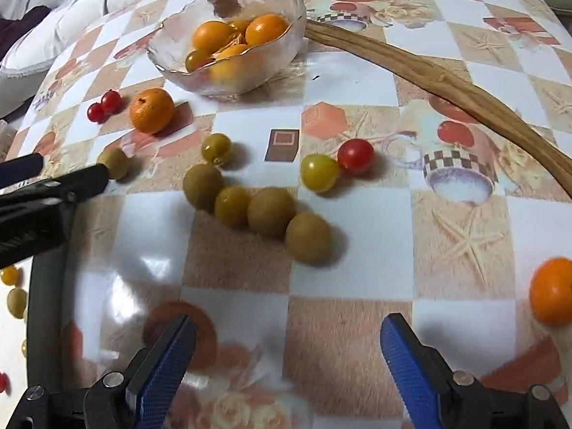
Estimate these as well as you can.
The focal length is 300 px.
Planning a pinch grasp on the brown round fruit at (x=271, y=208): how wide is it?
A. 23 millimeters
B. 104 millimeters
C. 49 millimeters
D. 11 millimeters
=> A.
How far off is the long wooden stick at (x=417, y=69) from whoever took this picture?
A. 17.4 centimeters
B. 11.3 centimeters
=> A.
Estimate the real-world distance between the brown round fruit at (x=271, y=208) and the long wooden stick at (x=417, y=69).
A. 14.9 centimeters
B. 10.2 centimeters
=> A.
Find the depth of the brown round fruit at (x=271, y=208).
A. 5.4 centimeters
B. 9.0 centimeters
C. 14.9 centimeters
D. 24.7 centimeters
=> C.
